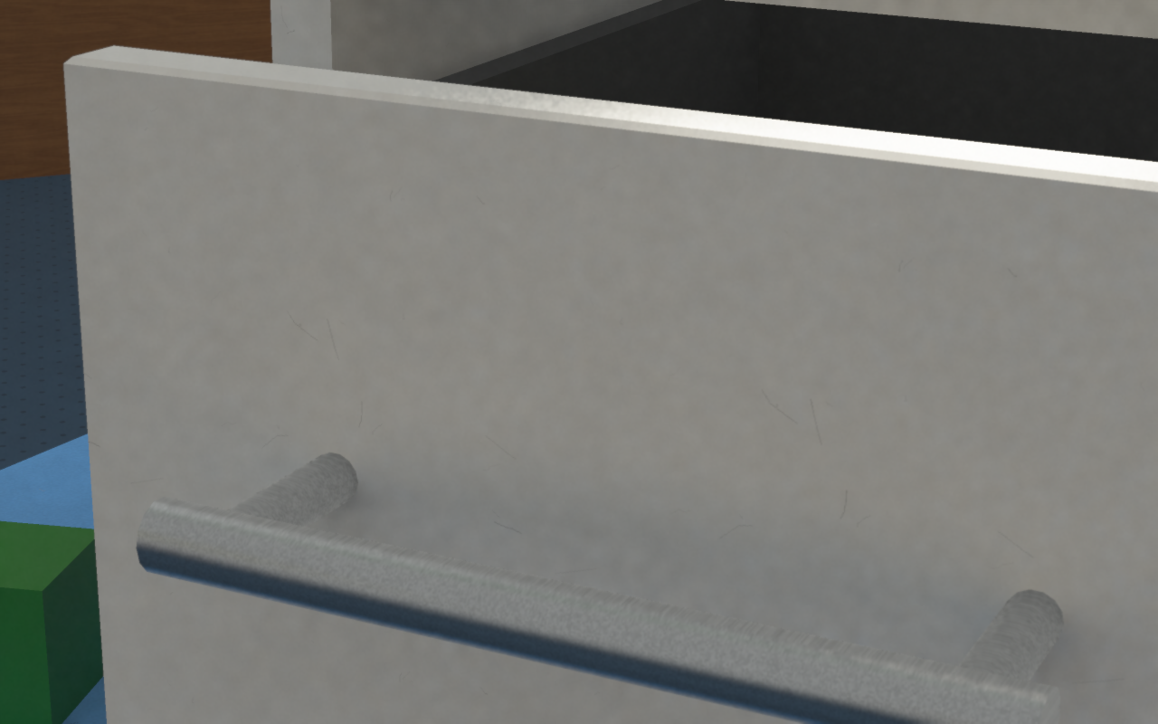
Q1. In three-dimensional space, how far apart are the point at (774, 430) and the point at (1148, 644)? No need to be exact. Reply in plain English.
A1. It's about 6 cm.

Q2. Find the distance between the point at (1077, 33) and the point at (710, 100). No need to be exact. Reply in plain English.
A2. That's roughly 9 cm.

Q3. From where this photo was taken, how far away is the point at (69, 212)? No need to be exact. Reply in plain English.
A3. About 345 cm.

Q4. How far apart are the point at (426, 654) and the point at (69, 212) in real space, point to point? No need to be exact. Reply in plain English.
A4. 322 cm

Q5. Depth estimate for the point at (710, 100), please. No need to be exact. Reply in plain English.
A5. The camera is 54 cm from the point at (710, 100).

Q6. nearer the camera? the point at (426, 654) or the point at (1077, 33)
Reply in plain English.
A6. the point at (426, 654)

